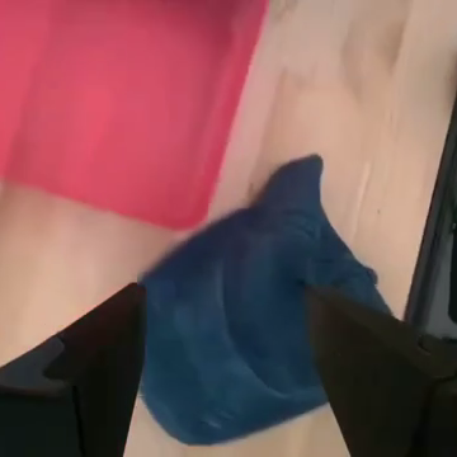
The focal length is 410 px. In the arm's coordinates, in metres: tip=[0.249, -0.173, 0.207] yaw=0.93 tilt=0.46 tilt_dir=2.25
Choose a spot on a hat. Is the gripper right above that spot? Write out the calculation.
Hat: at (258, 316)
Going straight down, the gripper lands at: (174, 285)
Gap right in the image ≈ 0.057 m
Gap up in the image ≈ -0.021 m
Image right, in the arm's axes = (cos(yaw), sin(yaw)) = (cos(0.93), sin(0.93)) = (0.598, 0.802)
Image up, in the arm's axes = (-sin(yaw), cos(yaw)) = (-0.802, 0.598)
Move = gap right × image right + gap up × image up = 0.057 × (0.598, 0.802) + (-0.021) × (-0.802, 0.598) = (0.051, 0.033) m
Goal = tip + move = (0.249, -0.173) + (0.051, 0.033) = (0.300, -0.140) m
Length of the move = √(0.051² + 0.033²) = 0.061 m
Lined up (within 0.02 m)? 0.061 ≥ 0.02, so no
